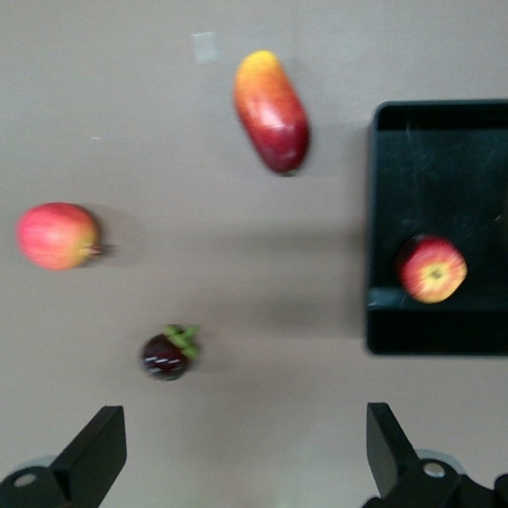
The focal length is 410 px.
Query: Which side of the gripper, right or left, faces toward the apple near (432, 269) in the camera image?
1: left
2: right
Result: 2
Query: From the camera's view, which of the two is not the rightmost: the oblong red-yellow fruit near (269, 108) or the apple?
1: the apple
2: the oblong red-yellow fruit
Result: 2
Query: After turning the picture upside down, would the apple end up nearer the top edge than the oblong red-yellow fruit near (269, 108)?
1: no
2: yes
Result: 2
